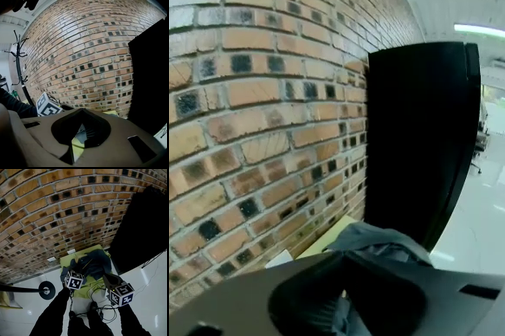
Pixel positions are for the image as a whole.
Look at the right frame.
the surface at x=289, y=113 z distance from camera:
12.5 inches.
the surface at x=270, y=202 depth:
12.6 inches.
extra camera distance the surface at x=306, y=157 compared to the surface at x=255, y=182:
4.3 inches.
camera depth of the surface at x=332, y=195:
20.3 inches.
